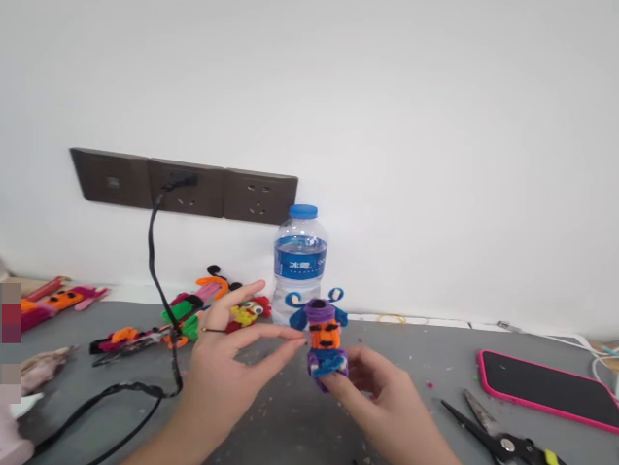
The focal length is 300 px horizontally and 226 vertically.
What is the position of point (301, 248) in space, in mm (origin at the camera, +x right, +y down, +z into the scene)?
(-9, 24, 355)

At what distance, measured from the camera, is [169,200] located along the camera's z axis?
1.237ft

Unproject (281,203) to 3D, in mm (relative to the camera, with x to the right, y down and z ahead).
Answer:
(-32, -45, 359)

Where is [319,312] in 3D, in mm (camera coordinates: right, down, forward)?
(11, 98, 282)

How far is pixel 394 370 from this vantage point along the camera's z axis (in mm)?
259

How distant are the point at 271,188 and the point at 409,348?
33.0 centimetres

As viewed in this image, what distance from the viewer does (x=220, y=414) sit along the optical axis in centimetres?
23.7

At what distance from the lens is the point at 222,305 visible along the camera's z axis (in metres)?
0.286

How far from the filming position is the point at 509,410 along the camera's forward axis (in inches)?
13.00

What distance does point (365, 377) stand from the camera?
0.999 feet

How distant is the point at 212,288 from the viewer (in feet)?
1.446

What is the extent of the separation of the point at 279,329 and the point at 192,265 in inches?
9.23

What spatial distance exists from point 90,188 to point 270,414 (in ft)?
1.255

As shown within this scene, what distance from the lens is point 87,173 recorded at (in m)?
0.361

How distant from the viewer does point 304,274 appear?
1.198 feet
